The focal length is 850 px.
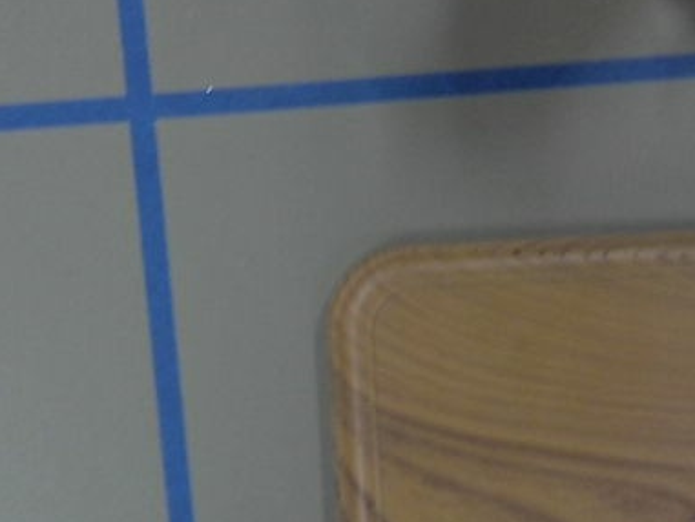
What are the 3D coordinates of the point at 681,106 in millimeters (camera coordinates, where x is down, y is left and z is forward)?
(-62, -132, 351)

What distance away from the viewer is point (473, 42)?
0.334m

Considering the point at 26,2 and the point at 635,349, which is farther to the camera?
the point at 635,349

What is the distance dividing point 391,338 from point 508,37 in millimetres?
126

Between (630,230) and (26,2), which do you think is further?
(630,230)

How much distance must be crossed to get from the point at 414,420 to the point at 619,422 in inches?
3.14

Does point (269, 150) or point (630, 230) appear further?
point (630, 230)

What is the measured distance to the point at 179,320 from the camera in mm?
324

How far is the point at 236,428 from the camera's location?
33.1cm

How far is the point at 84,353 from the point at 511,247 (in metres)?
0.169

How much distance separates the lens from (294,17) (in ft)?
1.055

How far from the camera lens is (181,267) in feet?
1.056

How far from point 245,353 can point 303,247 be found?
47 mm

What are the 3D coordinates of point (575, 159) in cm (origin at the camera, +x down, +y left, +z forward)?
(-4.0, -9.0, 34.5)

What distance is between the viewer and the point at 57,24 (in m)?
0.306

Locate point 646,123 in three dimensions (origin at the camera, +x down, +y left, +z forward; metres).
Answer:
(-0.055, -0.118, 0.349)

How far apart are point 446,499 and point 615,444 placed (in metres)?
0.069

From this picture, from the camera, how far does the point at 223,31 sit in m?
0.317

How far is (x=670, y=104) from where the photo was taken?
13.78 inches

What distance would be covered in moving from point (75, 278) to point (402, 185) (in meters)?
0.131

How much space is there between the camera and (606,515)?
0.344 metres
